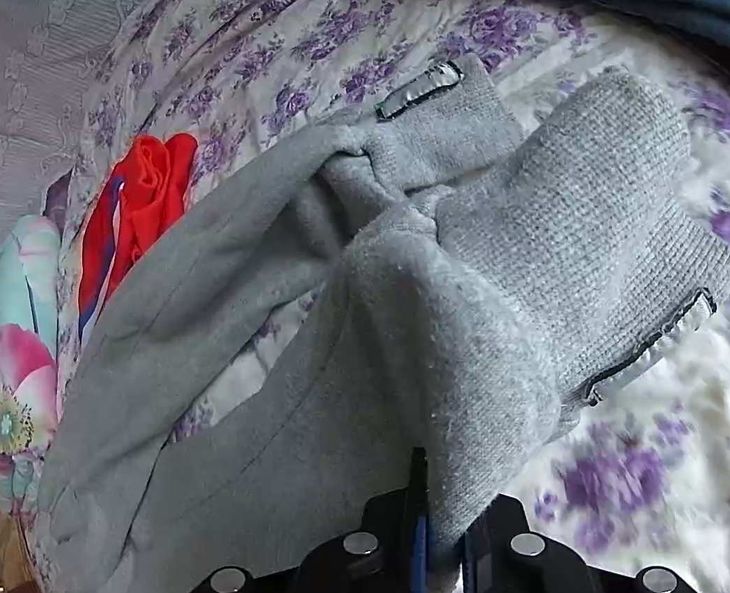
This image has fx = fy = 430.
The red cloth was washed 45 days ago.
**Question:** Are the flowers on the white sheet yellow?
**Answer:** No, they're purple.

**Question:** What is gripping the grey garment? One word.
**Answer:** Gripper

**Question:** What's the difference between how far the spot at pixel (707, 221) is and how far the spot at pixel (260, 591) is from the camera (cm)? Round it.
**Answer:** 6

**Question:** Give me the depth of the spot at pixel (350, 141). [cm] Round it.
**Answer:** 18

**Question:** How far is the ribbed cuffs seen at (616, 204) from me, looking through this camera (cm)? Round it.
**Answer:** 8

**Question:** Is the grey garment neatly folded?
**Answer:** No, it is crumpled and bunched up.

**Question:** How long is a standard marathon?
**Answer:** About 42.2 km

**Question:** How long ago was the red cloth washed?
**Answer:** 45 days ago

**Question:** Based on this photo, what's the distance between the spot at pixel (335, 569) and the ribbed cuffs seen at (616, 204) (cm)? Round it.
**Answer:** 9

